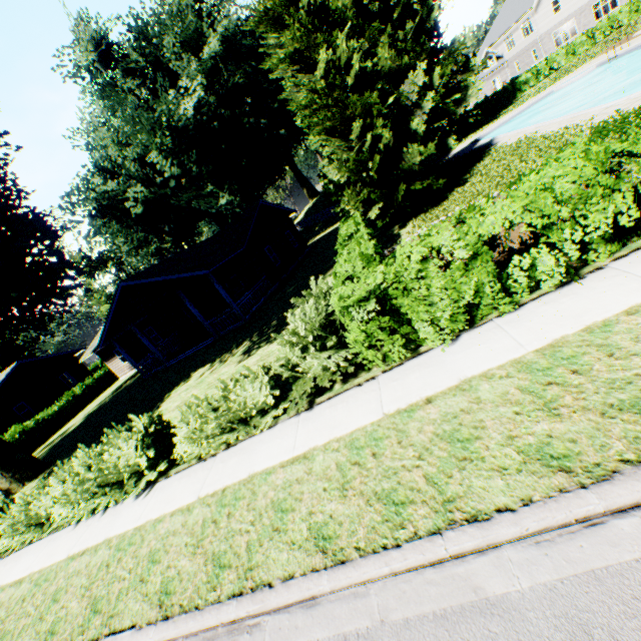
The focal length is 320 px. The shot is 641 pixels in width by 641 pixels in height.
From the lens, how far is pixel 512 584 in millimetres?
2623

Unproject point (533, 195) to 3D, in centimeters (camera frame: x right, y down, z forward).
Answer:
(314, -184, 472)

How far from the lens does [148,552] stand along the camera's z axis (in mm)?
5594

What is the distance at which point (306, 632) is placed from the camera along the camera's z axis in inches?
126

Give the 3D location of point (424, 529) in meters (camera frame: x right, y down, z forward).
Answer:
(1.05, 2.13, 3.26)

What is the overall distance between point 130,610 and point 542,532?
18.4 ft

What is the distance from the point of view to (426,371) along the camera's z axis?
211 inches

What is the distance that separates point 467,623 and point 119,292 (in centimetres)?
2146

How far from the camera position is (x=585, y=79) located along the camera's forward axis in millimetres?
24469

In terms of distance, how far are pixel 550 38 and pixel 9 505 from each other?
224 feet

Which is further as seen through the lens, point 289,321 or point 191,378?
point 191,378

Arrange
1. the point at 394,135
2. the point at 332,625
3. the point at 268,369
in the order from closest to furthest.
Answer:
1. the point at 332,625
2. the point at 268,369
3. the point at 394,135

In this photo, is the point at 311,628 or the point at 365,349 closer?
the point at 311,628

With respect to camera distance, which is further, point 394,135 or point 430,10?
point 430,10

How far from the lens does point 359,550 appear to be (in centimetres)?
347

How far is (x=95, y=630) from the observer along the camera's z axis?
4754mm

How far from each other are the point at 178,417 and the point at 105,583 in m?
5.96

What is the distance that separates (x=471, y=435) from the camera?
3.85 m

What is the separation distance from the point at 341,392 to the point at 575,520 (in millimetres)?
4031

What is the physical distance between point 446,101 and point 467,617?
123ft

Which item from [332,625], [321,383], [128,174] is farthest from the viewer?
[128,174]

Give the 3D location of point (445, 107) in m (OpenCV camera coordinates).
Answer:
(11.76, -20.07, 30.22)

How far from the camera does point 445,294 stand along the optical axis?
5.47 metres
